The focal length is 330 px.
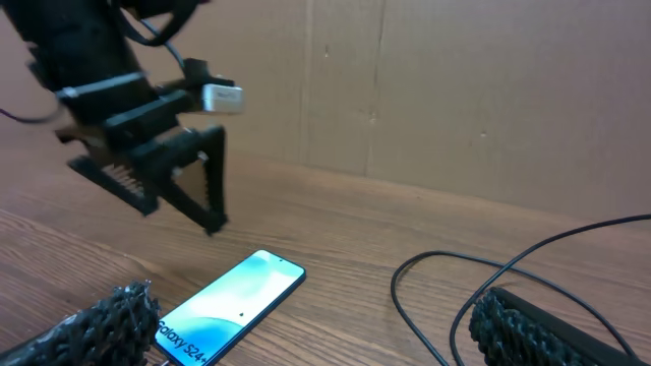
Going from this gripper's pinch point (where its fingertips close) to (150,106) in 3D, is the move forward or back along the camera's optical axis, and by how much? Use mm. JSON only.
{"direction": "forward", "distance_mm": 125}

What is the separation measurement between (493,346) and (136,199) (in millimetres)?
301

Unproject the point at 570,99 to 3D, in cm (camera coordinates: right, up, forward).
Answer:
(37.4, 12.5, 49.4)

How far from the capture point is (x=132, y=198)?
0.970ft

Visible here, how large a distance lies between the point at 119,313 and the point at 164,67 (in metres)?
0.81

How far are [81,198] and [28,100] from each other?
0.55 metres

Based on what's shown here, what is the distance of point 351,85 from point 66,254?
502 mm

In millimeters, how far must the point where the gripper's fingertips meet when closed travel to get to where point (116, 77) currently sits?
207

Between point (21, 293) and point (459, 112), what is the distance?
2.077ft

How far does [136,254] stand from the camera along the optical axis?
1.338 feet

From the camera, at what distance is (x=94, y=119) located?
0.21 metres

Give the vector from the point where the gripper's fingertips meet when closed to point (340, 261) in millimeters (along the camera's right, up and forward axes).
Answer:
(22, -65, 315)

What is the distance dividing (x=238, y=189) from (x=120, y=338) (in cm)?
52.0

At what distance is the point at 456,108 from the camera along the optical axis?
0.56 metres

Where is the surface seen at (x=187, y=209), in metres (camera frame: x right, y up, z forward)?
(-0.093, -0.020, 0.228)

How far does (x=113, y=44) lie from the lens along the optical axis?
21.1cm

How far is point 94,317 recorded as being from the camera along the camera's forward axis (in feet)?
0.23

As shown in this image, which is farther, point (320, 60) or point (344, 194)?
point (320, 60)

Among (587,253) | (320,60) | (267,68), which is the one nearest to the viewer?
(587,253)

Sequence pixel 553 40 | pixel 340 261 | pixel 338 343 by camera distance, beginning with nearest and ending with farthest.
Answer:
pixel 338 343
pixel 340 261
pixel 553 40

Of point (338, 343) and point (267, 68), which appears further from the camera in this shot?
point (267, 68)

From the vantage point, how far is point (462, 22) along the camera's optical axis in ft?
1.69

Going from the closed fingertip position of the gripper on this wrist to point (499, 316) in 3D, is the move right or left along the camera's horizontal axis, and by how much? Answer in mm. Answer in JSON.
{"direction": "right", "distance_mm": 47}

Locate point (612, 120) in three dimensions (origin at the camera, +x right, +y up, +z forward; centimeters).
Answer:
(42.9, 9.0, 48.3)

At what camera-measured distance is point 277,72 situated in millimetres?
660

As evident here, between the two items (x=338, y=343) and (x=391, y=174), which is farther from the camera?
(x=391, y=174)

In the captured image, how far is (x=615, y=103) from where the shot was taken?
47.6 centimetres
